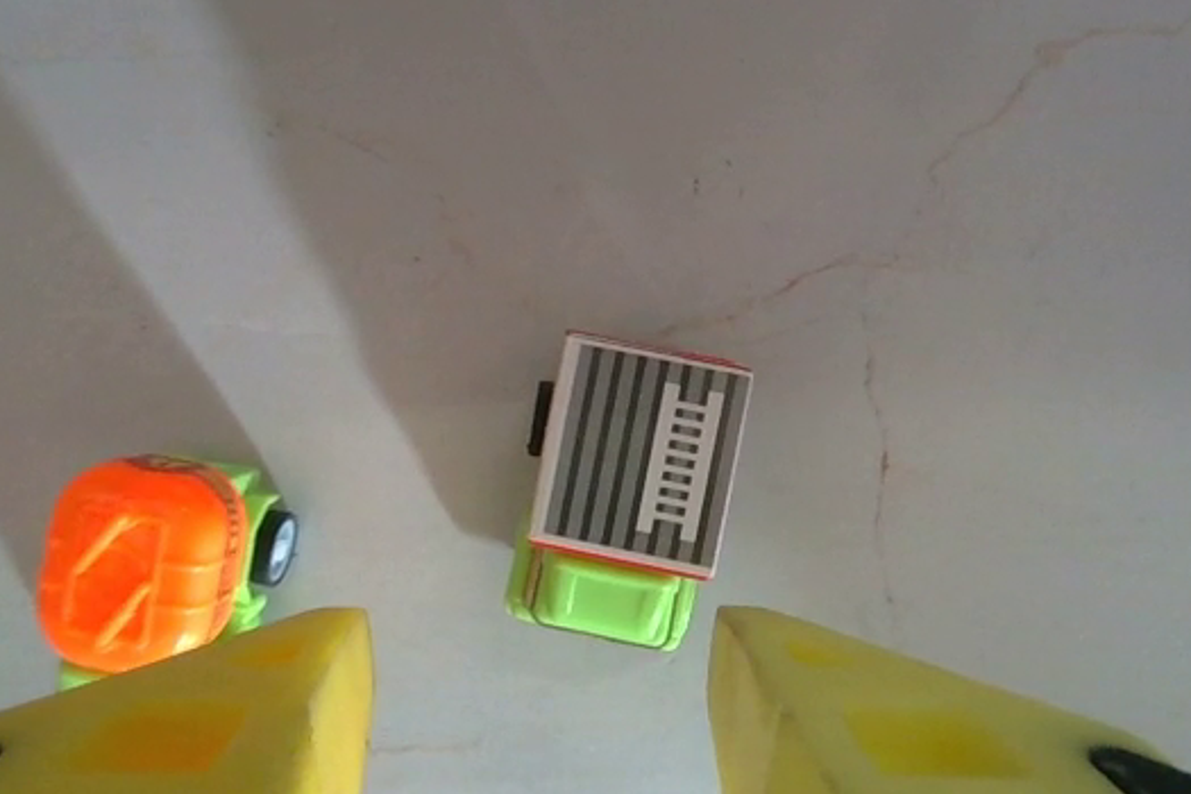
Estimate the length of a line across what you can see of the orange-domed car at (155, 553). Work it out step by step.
Real size ~ 3.9 cm
Opposite edges: (40, 592), (288, 509)
Size in pixels = sqrt((288 - 40)**2 + (592 - 509)**2) = 262 px
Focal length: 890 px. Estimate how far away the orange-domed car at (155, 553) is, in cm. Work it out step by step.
Distance from the camera = focal length * real size / size in pixels = 890 * 3.9 / 262 = 13.2 cm
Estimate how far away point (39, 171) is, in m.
0.16
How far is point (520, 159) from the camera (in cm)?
15.8
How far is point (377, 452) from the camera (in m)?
0.16
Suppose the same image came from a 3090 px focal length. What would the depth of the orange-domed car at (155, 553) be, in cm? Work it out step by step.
Distance from the camera = focal length * real size / size in pixels = 3090 * 3.9 / 262 = 46.0 cm
